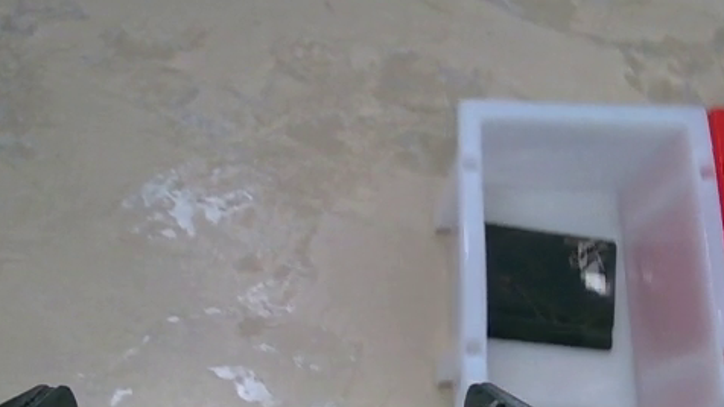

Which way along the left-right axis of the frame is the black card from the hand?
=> right
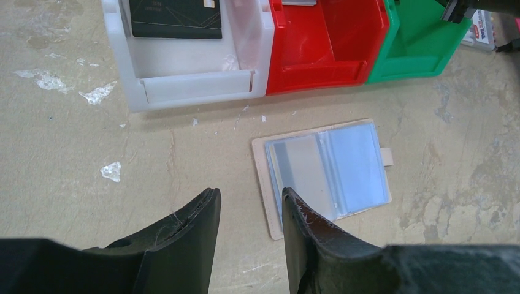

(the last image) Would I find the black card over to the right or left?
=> left
